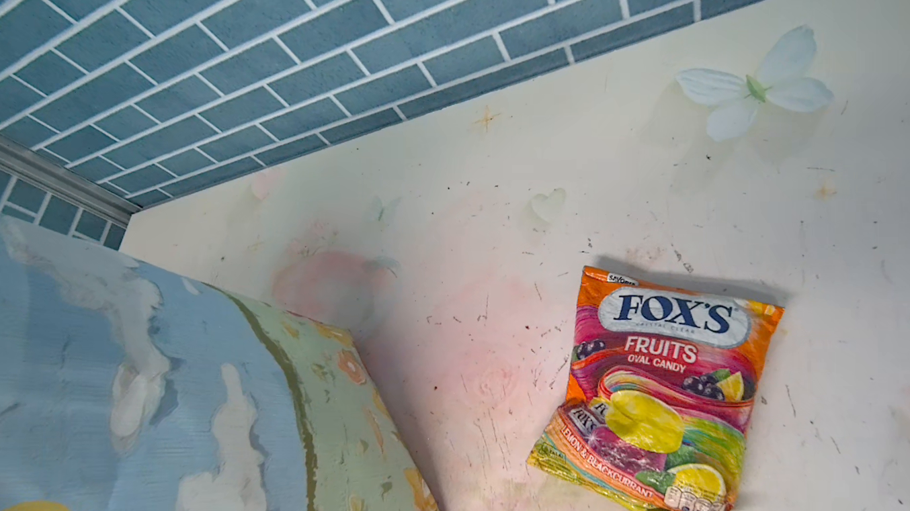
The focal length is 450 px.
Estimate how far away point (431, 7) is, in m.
0.440
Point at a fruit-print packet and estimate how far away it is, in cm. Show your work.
Pixel: (645, 434)
Edges: (569, 380), (748, 420)
Apparent size = sqrt((748 - 569)^2 + (420 - 380)^2) = 183 px
Real size ≈ 11.5 cm
Depth = focal length * real size / apparent size = 450 * 11.5 / 183 = 28.3 cm
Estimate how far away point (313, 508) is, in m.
0.254
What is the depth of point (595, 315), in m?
0.332
